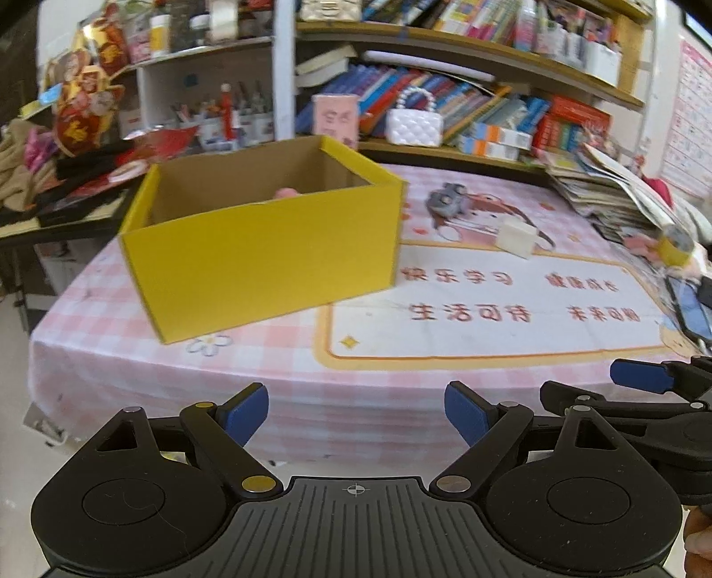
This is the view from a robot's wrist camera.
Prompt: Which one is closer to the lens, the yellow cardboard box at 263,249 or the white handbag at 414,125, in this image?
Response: yellow cardboard box

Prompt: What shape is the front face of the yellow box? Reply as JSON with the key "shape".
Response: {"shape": "rectangle"}

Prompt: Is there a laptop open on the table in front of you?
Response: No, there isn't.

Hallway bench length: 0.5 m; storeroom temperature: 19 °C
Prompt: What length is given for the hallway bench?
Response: 0.5 m

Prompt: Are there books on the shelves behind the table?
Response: Yes, the shelves behind the table hold many books.

